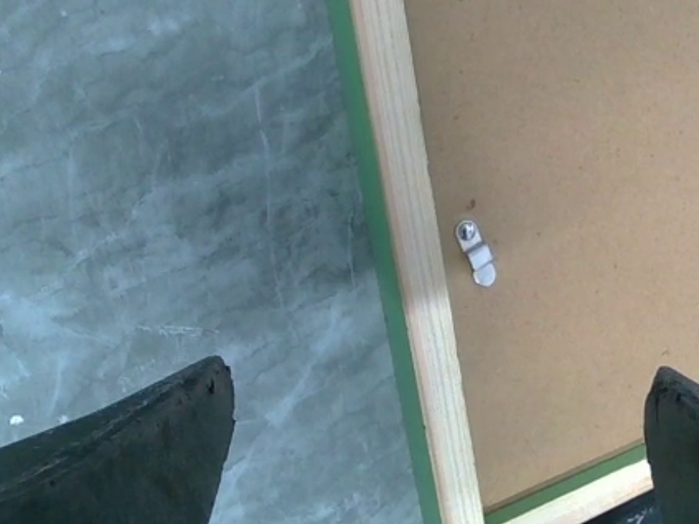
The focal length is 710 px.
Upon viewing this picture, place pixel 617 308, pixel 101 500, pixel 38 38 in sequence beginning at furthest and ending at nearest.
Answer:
1. pixel 617 308
2. pixel 38 38
3. pixel 101 500

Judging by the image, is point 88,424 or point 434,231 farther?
point 434,231

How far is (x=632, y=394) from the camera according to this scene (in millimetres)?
263

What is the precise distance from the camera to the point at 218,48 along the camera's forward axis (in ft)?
0.656

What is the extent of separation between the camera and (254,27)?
0.202 metres

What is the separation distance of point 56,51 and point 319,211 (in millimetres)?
77

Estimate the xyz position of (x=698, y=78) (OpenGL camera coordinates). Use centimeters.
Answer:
(12.9, 6.9, -24.9)

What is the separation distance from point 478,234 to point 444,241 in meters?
0.013

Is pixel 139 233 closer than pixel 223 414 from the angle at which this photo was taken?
No

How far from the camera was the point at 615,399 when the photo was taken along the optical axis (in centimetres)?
26.1

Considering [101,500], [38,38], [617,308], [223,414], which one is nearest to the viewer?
[101,500]

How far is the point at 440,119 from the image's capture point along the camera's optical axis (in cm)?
22.0

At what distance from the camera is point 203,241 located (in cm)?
20.8

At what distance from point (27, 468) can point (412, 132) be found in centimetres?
14.1

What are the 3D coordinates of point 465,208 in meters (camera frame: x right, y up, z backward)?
(0.038, 0.017, -0.228)

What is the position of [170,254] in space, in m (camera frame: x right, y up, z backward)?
(-0.048, 0.002, -0.206)

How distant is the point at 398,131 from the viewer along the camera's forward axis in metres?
0.204

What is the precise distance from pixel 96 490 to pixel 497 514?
0.178 meters

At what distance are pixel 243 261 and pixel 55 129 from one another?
0.188 feet

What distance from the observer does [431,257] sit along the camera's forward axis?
8.40 inches

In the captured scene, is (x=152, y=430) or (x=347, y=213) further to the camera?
(x=347, y=213)

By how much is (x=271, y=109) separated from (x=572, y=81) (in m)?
0.101

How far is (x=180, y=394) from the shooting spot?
0.417 ft
